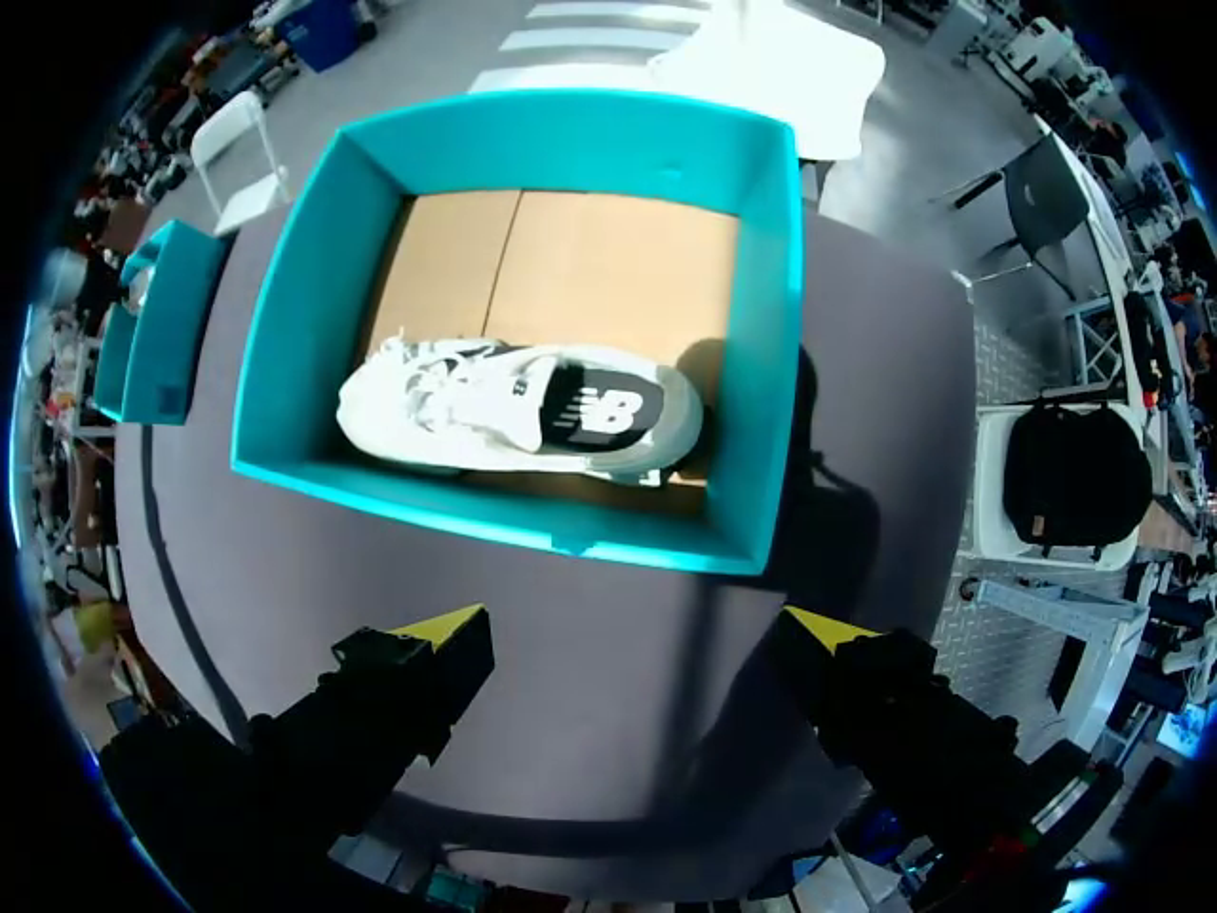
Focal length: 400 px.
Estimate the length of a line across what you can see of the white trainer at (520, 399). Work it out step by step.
True size: about 7.5 cm
Edge pixels: (516, 473), (523, 347)
Apparent size = sqrt((523 - 516)^2 + (473 - 347)^2) = 126 px
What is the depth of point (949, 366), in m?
0.336
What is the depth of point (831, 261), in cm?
32.8
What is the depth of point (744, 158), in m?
0.234
